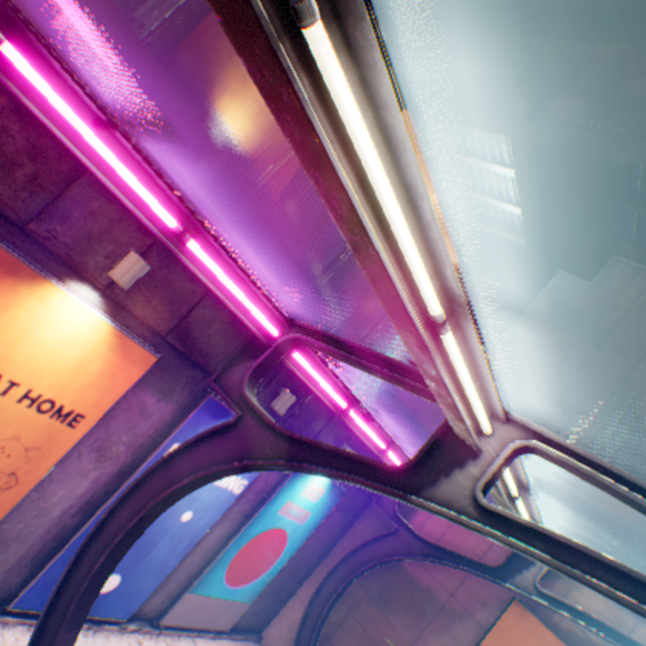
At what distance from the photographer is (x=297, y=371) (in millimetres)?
7750

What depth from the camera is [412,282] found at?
3176mm

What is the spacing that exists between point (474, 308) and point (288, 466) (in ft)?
53.6

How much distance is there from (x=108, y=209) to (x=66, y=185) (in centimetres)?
53

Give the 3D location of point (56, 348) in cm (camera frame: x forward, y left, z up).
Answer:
(591, 327, -30)

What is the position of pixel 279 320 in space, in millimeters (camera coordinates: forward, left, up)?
(6945, 632, 45)

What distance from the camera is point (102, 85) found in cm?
502

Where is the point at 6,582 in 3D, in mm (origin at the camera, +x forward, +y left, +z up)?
(7305, 4726, -3852)

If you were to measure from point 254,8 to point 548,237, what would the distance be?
1489 cm

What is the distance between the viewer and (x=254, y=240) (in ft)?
23.8

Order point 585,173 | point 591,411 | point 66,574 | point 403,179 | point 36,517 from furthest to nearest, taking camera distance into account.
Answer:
1. point 591,411
2. point 585,173
3. point 36,517
4. point 66,574
5. point 403,179

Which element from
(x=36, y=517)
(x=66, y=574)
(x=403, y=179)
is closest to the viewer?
(x=403, y=179)

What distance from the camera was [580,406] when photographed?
43.8ft

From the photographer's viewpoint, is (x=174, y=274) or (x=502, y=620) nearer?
(x=174, y=274)

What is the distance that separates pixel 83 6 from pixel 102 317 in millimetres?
3385

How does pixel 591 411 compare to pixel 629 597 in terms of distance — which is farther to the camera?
pixel 591 411

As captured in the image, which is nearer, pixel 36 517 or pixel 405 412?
pixel 36 517

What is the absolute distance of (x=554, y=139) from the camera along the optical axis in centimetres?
1036

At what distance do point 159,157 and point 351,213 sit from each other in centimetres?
422

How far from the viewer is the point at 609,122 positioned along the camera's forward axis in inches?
329

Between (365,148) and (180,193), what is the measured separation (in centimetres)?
447

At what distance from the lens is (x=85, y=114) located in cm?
418

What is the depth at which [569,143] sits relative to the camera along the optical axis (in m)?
10.2
